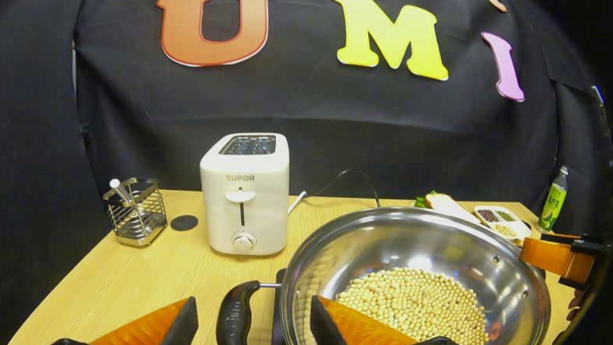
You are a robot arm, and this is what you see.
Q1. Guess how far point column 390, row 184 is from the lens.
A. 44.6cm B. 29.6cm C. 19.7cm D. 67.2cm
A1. D. 67.2cm

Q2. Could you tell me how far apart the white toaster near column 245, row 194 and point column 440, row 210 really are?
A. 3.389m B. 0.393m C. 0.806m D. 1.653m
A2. B. 0.393m

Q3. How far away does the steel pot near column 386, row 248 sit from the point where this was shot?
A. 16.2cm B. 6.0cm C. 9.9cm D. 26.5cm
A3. D. 26.5cm

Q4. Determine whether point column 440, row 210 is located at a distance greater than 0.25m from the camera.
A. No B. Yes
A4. B. Yes

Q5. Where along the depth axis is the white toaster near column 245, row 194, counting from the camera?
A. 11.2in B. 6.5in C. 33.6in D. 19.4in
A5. A. 11.2in

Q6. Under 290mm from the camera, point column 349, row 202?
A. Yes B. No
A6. B. No

